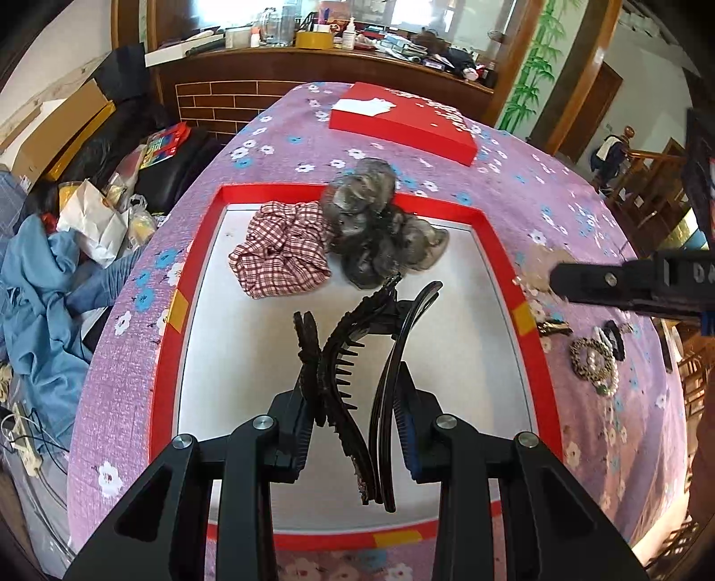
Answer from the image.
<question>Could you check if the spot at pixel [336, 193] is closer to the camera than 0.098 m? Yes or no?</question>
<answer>no</answer>
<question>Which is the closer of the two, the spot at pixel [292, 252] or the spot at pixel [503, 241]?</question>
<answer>the spot at pixel [292, 252]</answer>
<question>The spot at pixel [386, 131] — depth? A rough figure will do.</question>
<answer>0.36 m</answer>
